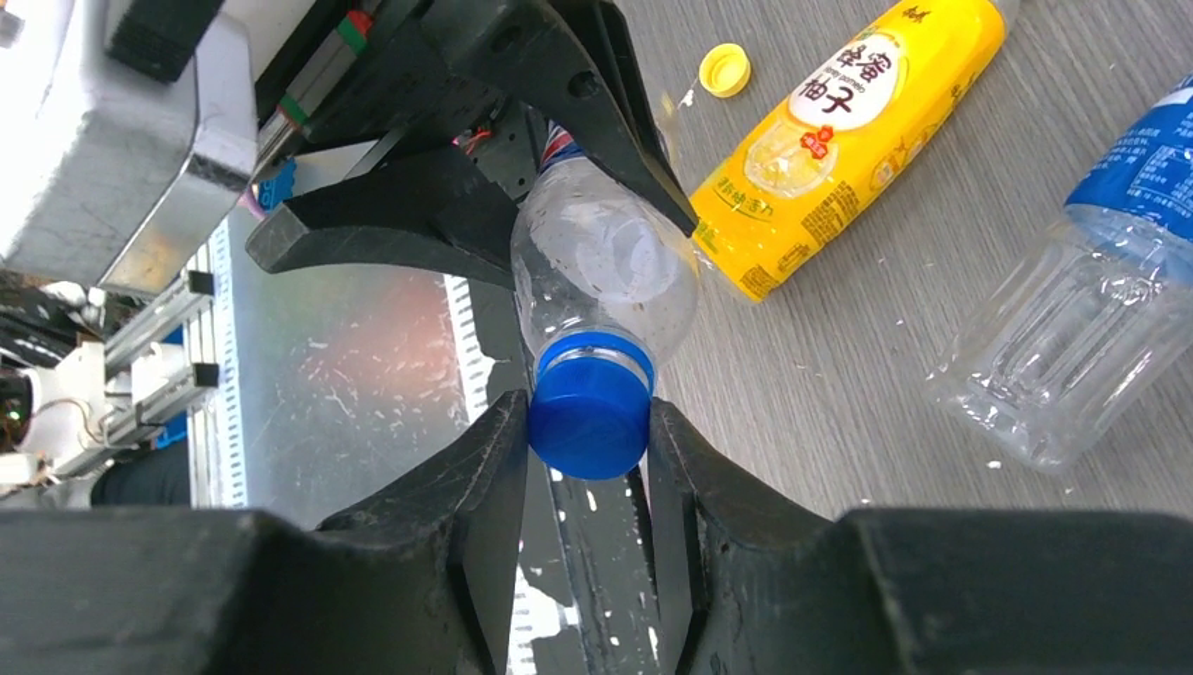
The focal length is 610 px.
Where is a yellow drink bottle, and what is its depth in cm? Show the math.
Position in the image: (818, 161)
Opposite edges: (812, 76), (902, 169)
Apparent span = sqrt((902 - 812)**2 + (169 - 76)**2) = 129 px
Physical span ~ 6.4 cm
Distance from the camera = focal length * physical span / apparent span = 610 * 6.4 / 129 = 30.3 cm
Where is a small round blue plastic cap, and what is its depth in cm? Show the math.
Position in the image: (590, 407)
Opposite edges: (589, 357), (589, 478)
Apparent span = 478 - 357 = 121 px
Physical span ~ 2.9 cm
Distance from the camera = focal length * physical span / apparent span = 610 * 2.9 / 121 = 14.6 cm
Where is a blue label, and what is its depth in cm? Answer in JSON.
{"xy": [1137, 183], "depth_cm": 22.4}
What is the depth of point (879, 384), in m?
0.319
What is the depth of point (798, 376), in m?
0.343
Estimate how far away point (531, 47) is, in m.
0.131
